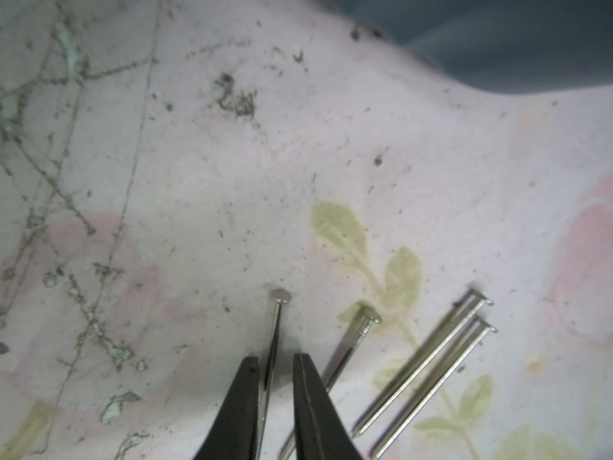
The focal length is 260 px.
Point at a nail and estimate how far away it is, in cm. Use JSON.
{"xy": [451, 326], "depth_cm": 9.8}
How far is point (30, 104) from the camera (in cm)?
7.1
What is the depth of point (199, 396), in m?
0.10
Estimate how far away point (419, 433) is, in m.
0.11
